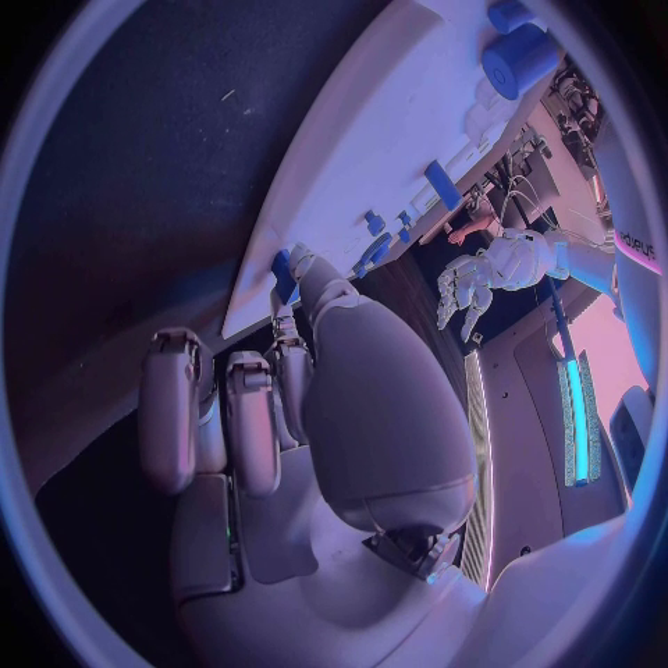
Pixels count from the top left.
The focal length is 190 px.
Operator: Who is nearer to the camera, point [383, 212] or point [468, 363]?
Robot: point [383, 212]
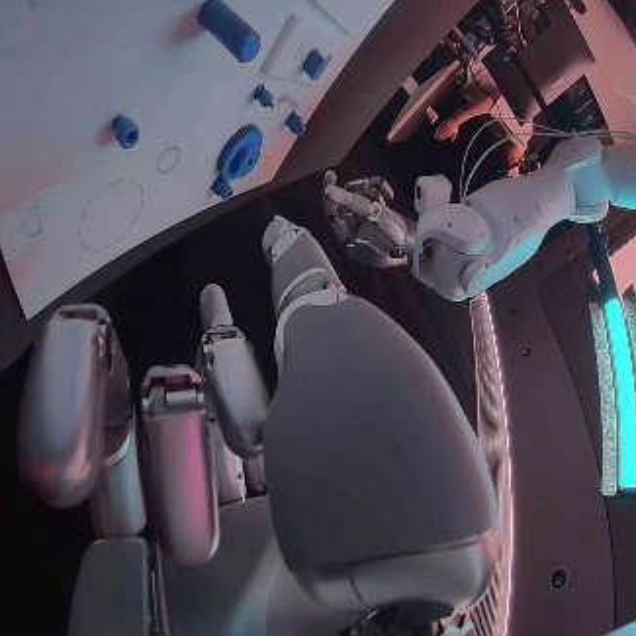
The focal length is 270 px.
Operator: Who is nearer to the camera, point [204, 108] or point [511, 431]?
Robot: point [204, 108]
